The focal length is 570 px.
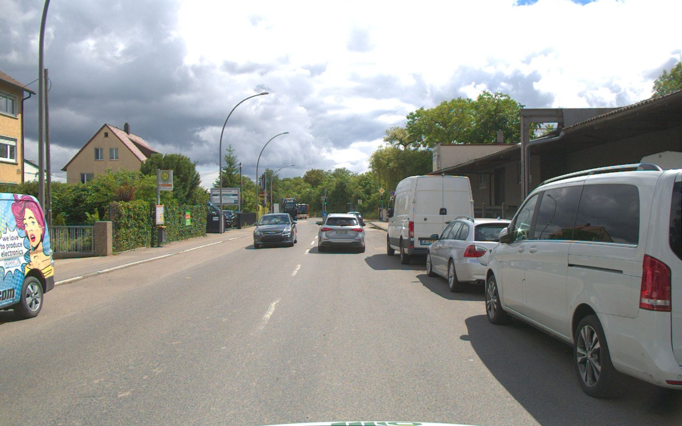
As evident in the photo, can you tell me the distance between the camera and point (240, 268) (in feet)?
50.0

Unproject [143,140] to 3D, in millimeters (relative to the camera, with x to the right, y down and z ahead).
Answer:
(-27558, -9020, 77896)

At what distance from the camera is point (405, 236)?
55.7 ft

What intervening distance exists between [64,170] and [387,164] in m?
39.3

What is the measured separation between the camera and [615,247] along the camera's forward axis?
15.4 feet

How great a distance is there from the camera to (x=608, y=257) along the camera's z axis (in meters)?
4.76

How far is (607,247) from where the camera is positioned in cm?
479

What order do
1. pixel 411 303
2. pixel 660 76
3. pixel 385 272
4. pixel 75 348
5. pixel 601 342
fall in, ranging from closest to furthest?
pixel 601 342 < pixel 75 348 < pixel 411 303 < pixel 385 272 < pixel 660 76

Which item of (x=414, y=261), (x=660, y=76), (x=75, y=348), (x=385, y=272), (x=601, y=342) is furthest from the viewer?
(x=660, y=76)

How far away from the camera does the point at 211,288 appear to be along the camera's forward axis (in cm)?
1133

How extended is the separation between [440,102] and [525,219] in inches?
2650

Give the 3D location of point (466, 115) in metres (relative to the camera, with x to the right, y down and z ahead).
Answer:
(15.58, -11.70, 74.45)

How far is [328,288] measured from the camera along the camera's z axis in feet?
37.3

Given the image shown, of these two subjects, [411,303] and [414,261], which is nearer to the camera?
[411,303]

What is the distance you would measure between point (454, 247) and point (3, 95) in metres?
34.2

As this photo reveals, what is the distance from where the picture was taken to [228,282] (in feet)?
40.7

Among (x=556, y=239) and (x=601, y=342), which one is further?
(x=556, y=239)

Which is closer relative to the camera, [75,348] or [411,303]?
[75,348]

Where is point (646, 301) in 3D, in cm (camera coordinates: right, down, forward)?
(219, 64, 419)

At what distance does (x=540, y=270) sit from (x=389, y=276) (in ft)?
25.1

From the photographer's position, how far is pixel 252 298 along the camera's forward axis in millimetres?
10150

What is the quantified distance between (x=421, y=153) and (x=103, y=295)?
225 ft

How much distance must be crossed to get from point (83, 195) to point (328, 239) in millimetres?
14261
